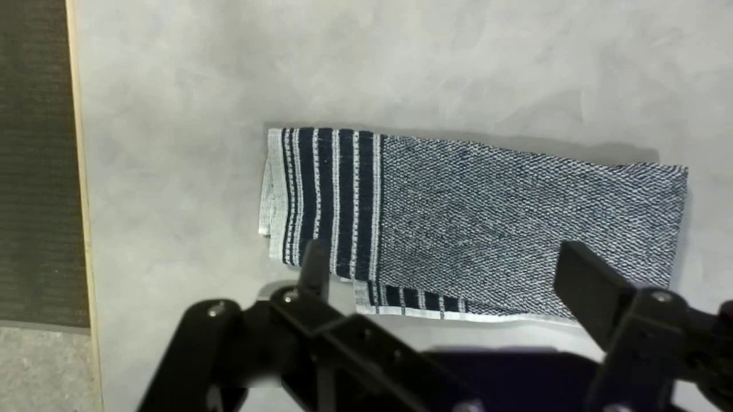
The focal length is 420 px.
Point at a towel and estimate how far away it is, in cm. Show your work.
Pixel: (487, 212)
Edge pixels: (260, 210), (676, 253)
Apparent span = sqrt((676 - 260)^2 + (253 - 210)^2) = 418 px
True span: about 40.3 cm
Distance from the camera = focal length * true span / apparent span = 420 * 40.3 / 418 = 40.5 cm
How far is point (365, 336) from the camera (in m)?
0.09
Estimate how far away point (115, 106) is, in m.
0.45
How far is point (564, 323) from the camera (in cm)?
41.7
